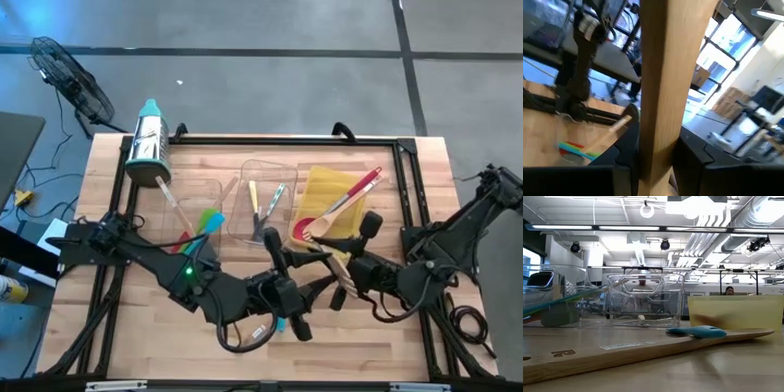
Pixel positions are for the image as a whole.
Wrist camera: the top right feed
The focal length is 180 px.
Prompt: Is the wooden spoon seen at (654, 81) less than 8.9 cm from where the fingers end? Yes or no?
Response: yes

